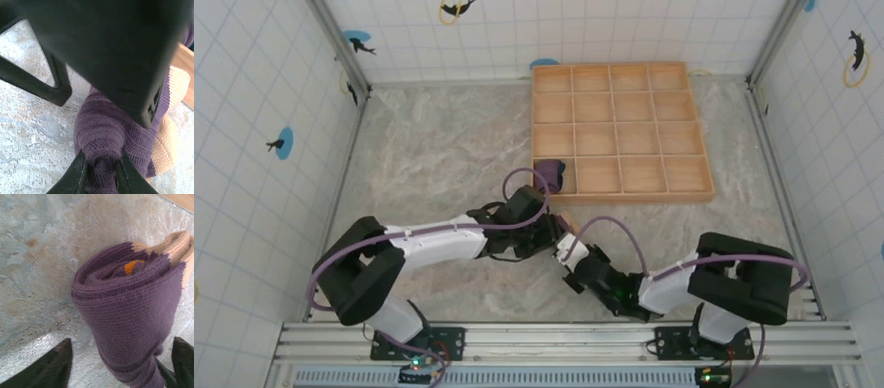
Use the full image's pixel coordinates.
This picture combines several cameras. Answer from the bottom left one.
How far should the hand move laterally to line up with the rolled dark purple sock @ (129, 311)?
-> 0.3cm to the right
